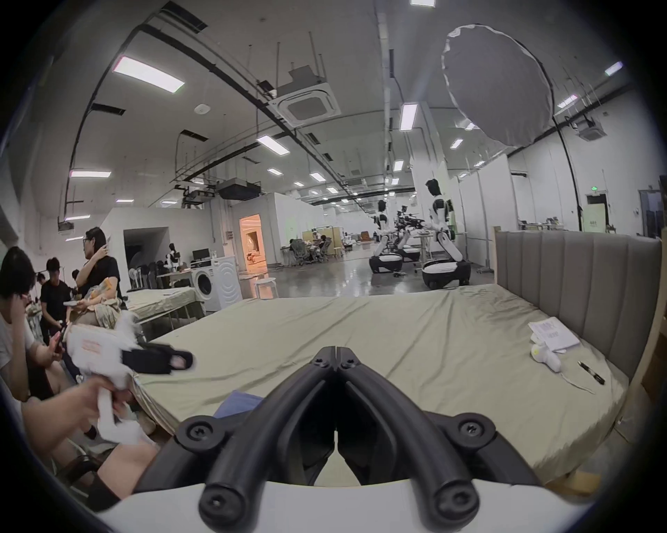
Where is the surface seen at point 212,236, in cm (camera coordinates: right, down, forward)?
(-527.3, -133.6, 756.4)

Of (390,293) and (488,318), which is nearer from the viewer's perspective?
(488,318)

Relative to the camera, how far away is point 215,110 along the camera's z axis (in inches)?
154.94

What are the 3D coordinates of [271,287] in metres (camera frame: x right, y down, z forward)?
(-0.822, 0.279, 2.552)

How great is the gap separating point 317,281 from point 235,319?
134.21 inches

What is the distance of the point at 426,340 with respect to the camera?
2.049 ft

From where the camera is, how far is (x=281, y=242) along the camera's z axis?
7.876 metres

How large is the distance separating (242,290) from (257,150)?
6404 millimetres

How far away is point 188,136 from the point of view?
4.665m

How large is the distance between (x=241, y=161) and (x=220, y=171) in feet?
3.491

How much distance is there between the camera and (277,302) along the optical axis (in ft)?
4.610

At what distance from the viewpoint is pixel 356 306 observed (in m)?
1.119

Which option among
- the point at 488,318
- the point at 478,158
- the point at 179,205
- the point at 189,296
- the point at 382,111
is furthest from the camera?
the point at 478,158

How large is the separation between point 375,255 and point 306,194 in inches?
242.54

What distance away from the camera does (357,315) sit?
0.974 m

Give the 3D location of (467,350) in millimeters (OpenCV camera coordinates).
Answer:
(431, 268, 501)

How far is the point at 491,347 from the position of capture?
46.7 centimetres

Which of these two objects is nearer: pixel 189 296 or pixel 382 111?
pixel 189 296

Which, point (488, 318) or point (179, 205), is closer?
point (488, 318)

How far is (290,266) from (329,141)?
18.361 feet

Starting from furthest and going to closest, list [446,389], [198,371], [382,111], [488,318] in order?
1. [382,111]
2. [488,318]
3. [198,371]
4. [446,389]

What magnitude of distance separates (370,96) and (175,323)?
24.623 feet

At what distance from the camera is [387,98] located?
3656 millimetres
